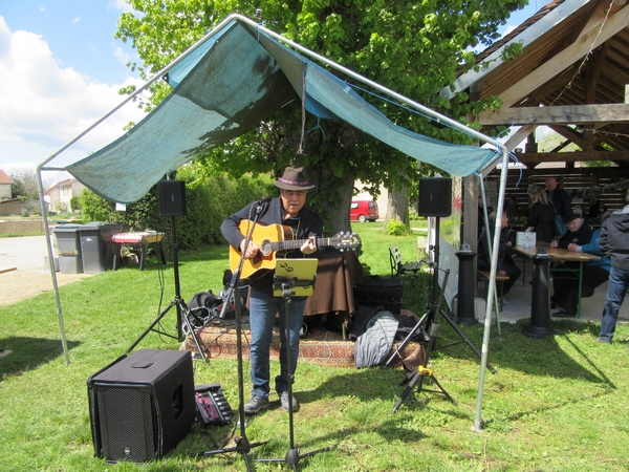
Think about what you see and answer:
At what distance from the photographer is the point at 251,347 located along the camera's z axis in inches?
137

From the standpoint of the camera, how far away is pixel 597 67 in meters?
7.72

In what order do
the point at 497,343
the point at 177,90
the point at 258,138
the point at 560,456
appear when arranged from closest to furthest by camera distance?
1. the point at 560,456
2. the point at 177,90
3. the point at 497,343
4. the point at 258,138

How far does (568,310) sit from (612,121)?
8.66ft

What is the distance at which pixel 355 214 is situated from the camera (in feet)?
89.8

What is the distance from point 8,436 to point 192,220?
34.6 feet

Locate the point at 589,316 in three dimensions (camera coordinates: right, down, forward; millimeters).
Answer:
(3848, 1122, 6172)

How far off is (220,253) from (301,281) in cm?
1070

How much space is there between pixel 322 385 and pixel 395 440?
1055mm

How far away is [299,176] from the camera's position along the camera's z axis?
131 inches

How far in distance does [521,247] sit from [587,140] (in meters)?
5.04

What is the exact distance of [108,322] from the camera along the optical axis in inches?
239

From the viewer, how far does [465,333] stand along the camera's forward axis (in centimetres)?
553

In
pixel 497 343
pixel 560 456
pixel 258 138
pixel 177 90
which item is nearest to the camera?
pixel 560 456

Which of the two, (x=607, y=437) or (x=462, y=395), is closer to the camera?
(x=607, y=437)

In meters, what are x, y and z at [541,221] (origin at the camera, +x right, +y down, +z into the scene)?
(3.89, -0.24, 7.57)

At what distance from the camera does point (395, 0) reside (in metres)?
5.29

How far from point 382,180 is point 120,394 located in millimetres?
4735

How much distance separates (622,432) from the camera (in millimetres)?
3287

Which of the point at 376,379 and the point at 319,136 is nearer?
the point at 376,379

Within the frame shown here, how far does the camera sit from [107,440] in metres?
2.89

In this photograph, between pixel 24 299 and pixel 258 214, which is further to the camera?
pixel 24 299

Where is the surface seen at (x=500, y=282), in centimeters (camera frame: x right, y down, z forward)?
(276, 69, 655)
